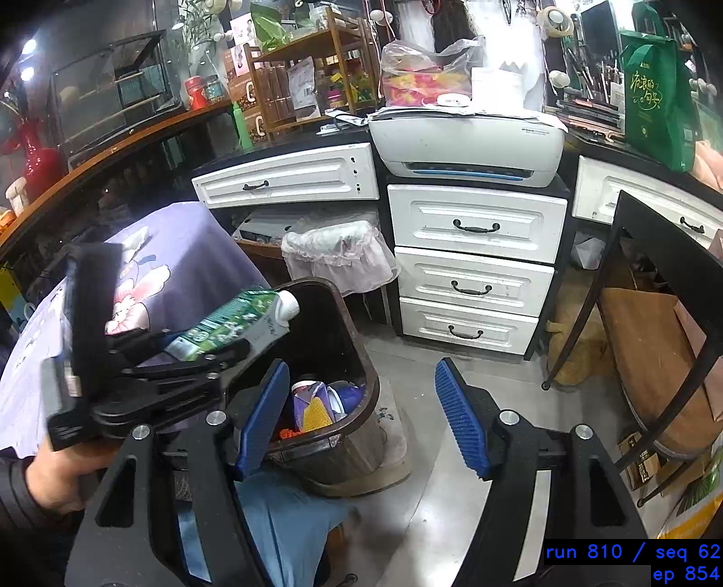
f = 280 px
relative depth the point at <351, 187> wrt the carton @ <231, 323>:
18.1 inches
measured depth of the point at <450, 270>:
27.8 inches
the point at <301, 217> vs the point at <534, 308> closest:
the point at <534, 308>
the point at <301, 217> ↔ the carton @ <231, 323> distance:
32.1 inches
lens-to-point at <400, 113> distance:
18.8 inches
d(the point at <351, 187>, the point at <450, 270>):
13.2 inches
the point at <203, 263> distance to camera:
13.7 inches
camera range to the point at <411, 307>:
33.5 inches
